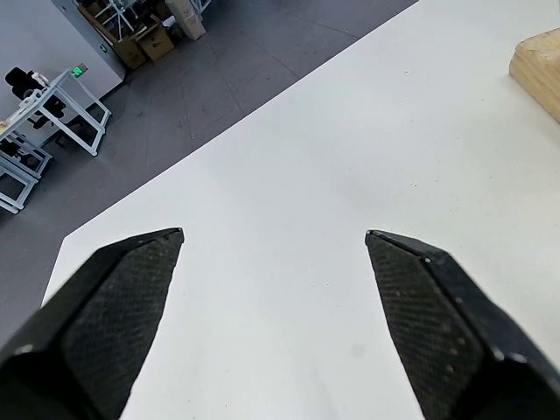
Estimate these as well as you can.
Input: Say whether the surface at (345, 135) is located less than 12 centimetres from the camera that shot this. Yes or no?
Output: no
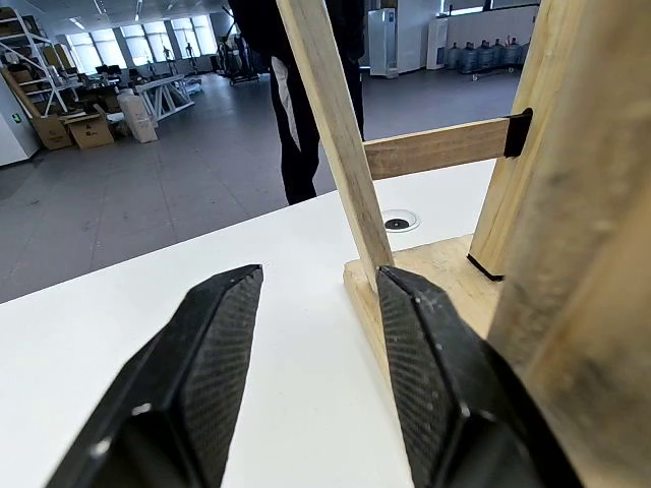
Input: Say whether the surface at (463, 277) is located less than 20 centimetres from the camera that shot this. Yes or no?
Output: no
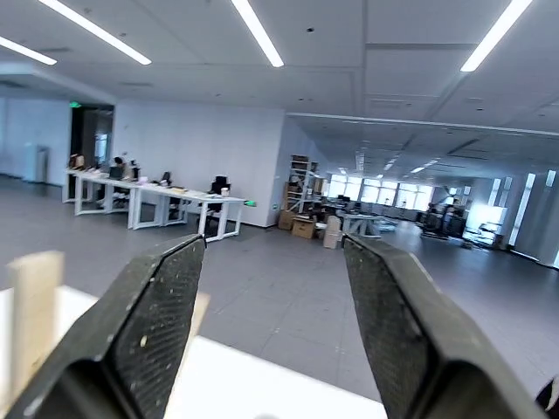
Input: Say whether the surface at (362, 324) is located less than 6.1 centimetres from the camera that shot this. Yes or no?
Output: no
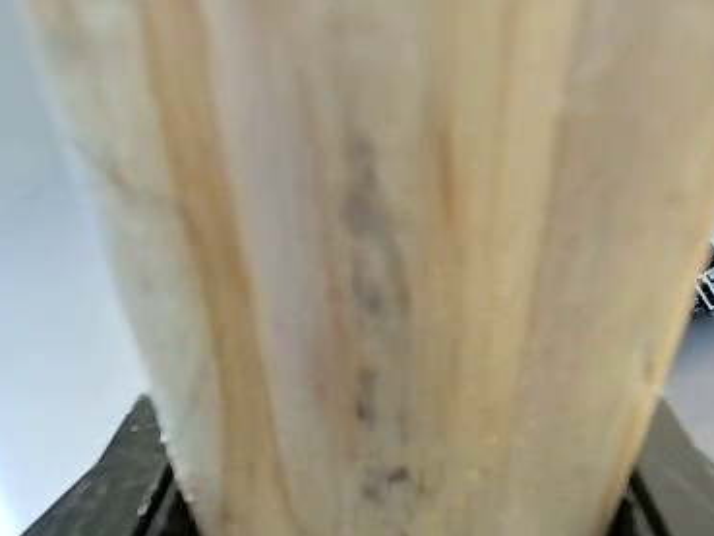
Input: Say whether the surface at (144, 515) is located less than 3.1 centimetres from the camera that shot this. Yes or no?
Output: no
